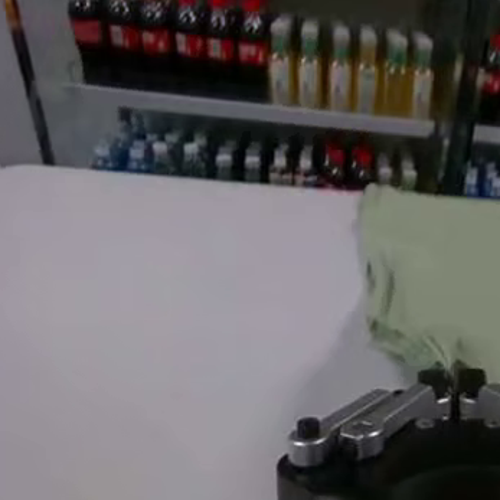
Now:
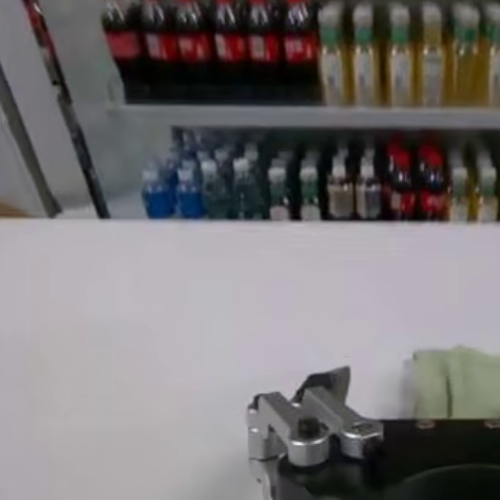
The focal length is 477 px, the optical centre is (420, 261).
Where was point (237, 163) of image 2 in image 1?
[186, 146]
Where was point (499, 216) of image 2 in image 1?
hidden
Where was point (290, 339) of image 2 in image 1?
[261, 245]
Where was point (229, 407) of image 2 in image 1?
[228, 273]
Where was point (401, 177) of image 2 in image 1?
[335, 171]
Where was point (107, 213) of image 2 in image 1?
hidden
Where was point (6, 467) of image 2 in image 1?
[105, 289]
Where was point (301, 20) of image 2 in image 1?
[256, 28]
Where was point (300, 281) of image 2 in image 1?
[265, 217]
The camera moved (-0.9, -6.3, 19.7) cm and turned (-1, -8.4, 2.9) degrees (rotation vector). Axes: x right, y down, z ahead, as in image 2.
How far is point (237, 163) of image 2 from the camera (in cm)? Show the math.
In image 1: (186, 146)
Lens distortion: small
Corrected for the turn = (186, 146) rotated by (1, 8.4, -2.9) degrees = (261, 154)
Disparity in x = 261 - 237 = 24 px
Pixels from centre = 261 - 420 = -159 px
Depth = (focal length × move right - pixels from centre × move ahead) / disparity = (477 × (-0.9) - (-159) × 19.7) / 24 = (-429.3 - (-3132.3)) / 24 = 2703 / 24 = 112.6 cm
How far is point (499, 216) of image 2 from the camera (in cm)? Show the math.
In image 1: hidden, so can't triangulate
Depth ≈ 119.4 cm
